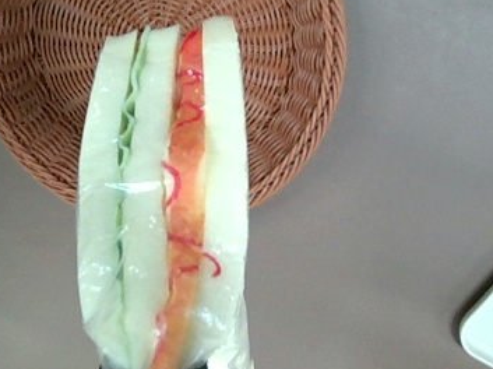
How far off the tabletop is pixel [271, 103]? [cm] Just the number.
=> 1.8
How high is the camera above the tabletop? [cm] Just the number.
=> 46.1
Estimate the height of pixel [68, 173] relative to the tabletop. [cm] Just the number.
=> 4.8
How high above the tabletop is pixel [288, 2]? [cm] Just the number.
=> 1.6
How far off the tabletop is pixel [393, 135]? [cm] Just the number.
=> 0.0
